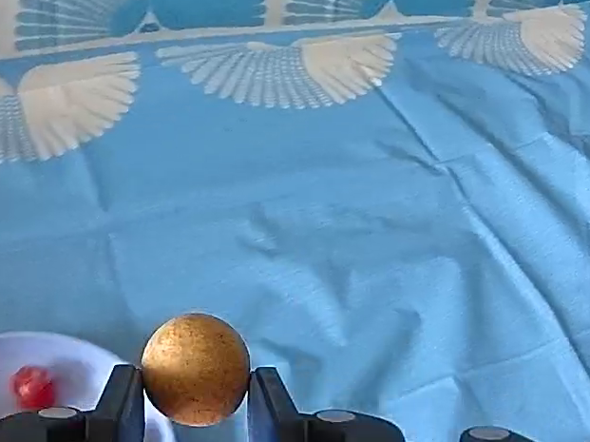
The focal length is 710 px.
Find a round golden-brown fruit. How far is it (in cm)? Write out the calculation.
Position in the image: (196, 364)
Edge pixels: (195, 313), (195, 425)
Apparent size = 425 - 313 = 112 px
Actual size ≈ 2.3 cm
Distance = focal length · actual size / apparent size = 710 · 2.3 / 112 = 14.6 cm
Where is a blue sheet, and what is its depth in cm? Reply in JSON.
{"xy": [417, 248], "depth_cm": 56.2}
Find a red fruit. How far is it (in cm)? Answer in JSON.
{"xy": [31, 385], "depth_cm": 43.8}
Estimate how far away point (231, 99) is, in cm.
69.9
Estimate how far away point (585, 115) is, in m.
0.70
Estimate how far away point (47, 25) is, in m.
0.70
